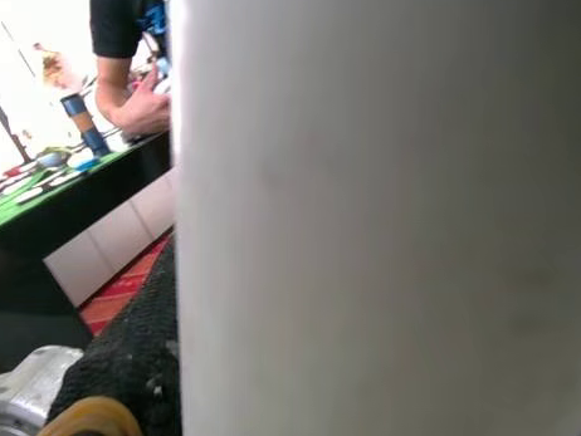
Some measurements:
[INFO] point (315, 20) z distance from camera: 4 cm
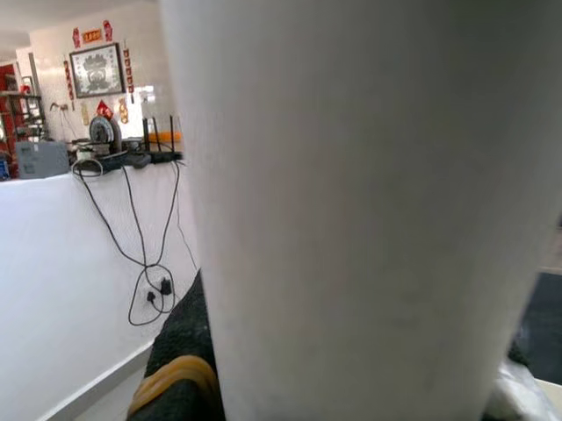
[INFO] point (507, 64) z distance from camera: 4 cm
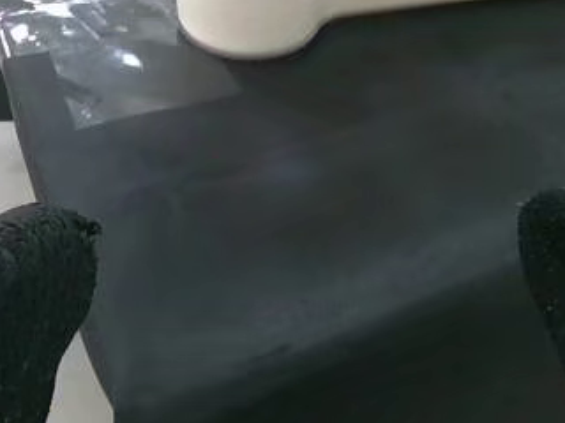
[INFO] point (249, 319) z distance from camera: 16 cm
